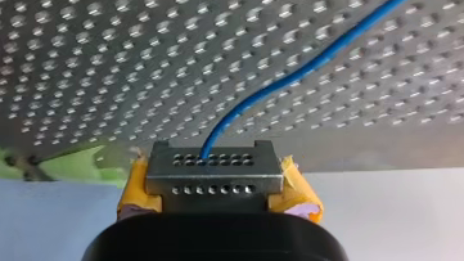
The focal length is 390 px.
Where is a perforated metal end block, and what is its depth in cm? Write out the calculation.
Position in the image: (224, 183)
Endpoints: (147, 176), (282, 176)
Apparent size = 282 − 147 = 135 px
Actual size ≈ 4.0 cm
Depth = focal length × actual size ÷ apparent size = 390 × 4.0 ÷ 135 = 11.6 cm
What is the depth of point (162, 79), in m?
0.292
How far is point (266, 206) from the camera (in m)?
0.117
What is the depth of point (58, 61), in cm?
29.2
